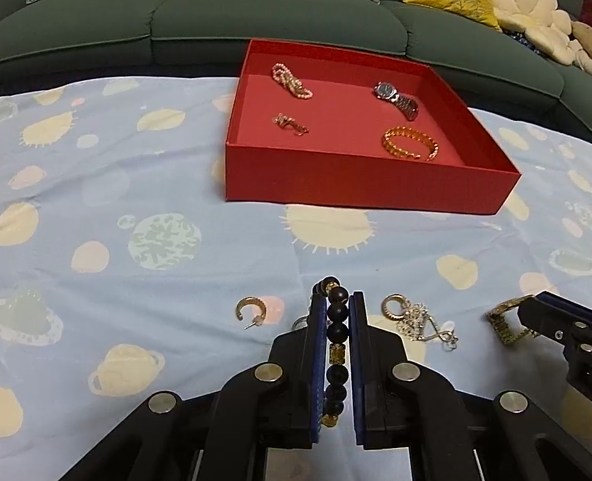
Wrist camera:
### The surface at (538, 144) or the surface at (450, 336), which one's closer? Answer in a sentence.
I'd say the surface at (450, 336).

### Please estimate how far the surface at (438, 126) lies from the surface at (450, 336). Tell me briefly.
Around 28.1 centimetres.

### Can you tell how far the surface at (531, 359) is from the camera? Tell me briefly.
Depth: 18.8 centimetres.

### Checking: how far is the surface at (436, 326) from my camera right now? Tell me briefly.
About 20.2 centimetres from the camera.

